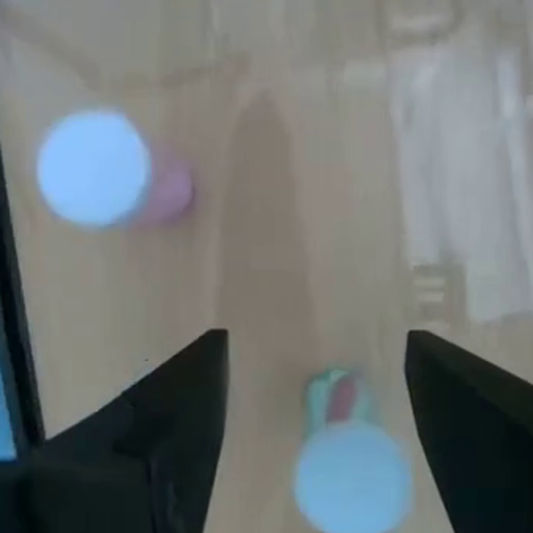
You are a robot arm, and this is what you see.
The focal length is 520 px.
> What move in the plane normal to the approach direction makes the tool tip face the bottle near <352, 465> head-on? Use m. Just the number. Use signs: + is left and up.
(-0.007, -0.029)
> Could you estimate how far the bottle near <352, 465> is from the camera? Use m. Just the number.
0.117
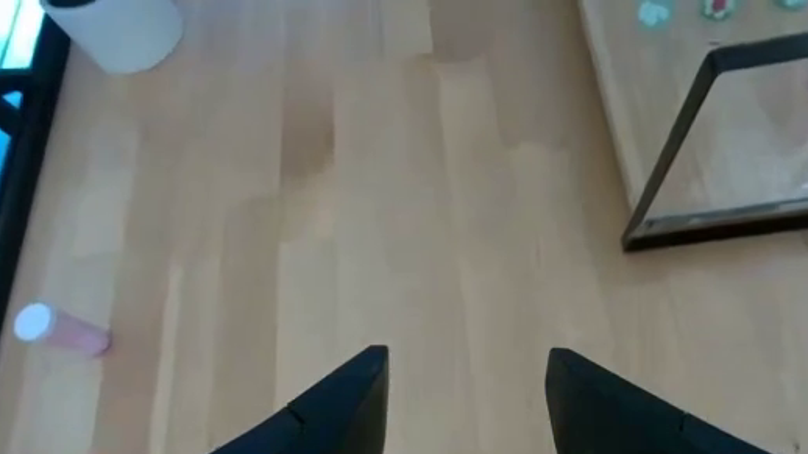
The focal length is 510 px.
> Could you estimate how far the pink bottle near <58, 329> is from the camera? Use m. Just the number.
0.349
